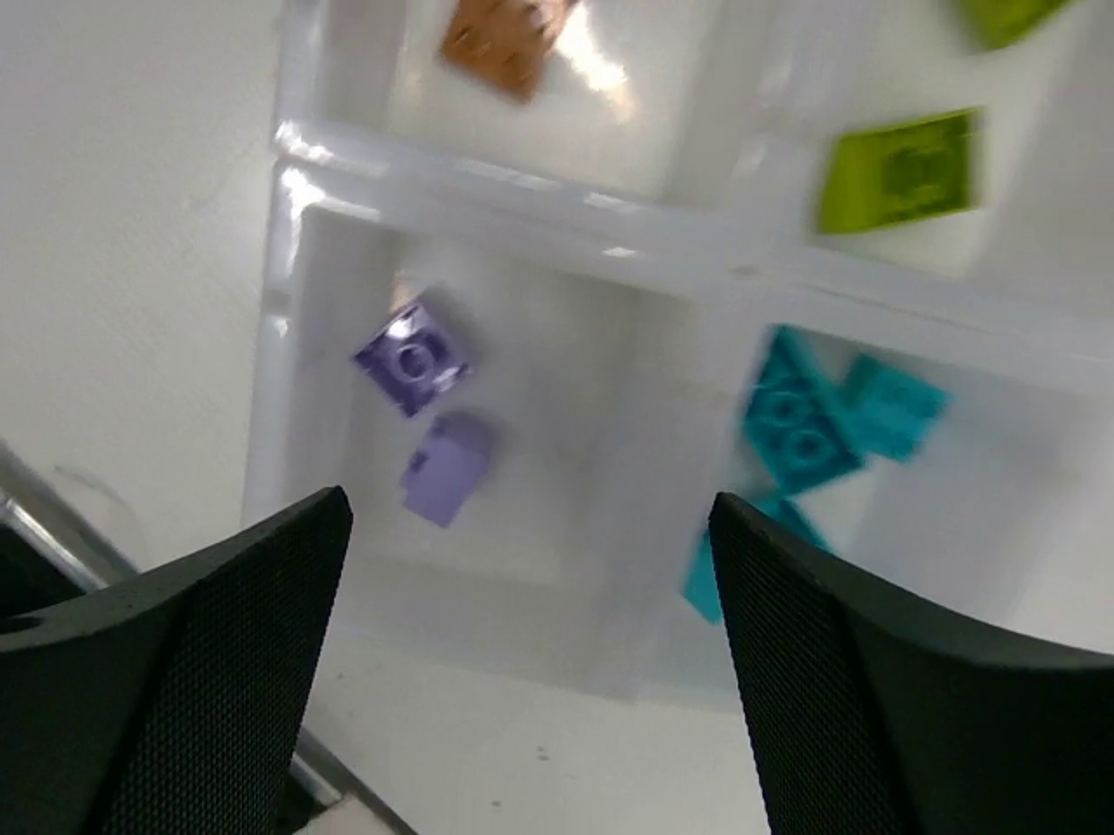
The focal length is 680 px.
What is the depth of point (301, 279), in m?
0.178
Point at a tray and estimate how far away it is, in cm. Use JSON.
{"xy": [575, 232], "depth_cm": 17.5}
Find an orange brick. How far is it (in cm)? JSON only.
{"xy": [503, 35], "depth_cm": 21.5}
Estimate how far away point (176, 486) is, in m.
0.280
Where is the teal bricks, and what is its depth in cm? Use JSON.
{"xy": [806, 428], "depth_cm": 24.0}
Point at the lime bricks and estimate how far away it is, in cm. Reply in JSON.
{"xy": [900, 169], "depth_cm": 22.3}
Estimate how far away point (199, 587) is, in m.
0.090
